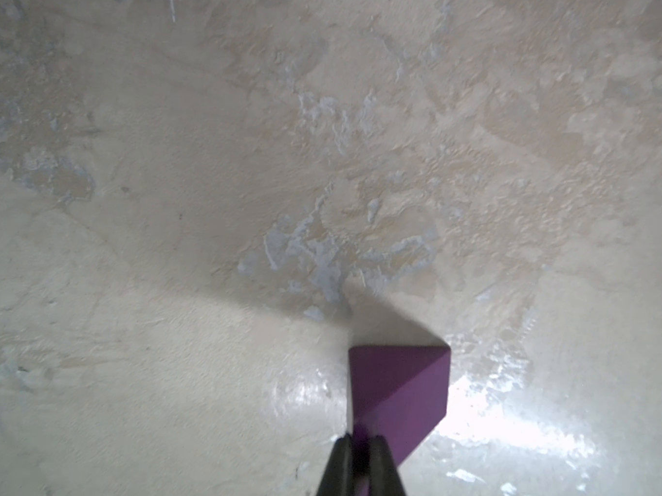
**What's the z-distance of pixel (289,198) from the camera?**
131 millimetres.

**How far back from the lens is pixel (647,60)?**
103 millimetres.

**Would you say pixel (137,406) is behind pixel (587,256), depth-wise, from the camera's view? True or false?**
True.

